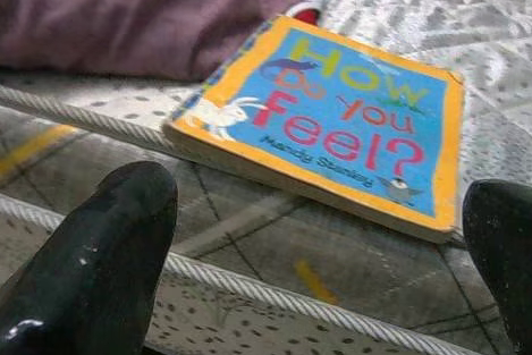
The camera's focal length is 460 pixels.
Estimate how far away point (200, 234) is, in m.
0.28
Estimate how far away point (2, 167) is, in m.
0.29
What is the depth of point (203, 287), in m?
0.30
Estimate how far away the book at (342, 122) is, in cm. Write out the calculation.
Actual size ≈ 16.6 cm
Opposite edges: (211, 76), (458, 163)
Size in the image = √((458 - 211)² + (163 - 76)²) = 262 px
Distance from the camera = focal length · actual size / size in the image = 460 · 16.6 / 262 = 29.1 cm
